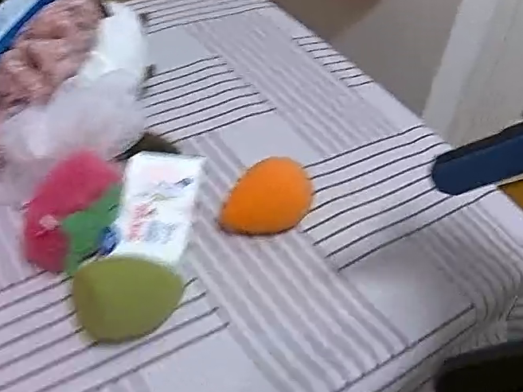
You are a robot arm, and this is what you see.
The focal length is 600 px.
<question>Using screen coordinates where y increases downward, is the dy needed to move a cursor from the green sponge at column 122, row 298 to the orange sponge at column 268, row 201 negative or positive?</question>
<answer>Negative</answer>
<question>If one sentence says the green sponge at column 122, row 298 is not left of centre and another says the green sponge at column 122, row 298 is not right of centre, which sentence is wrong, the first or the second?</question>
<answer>The first</answer>
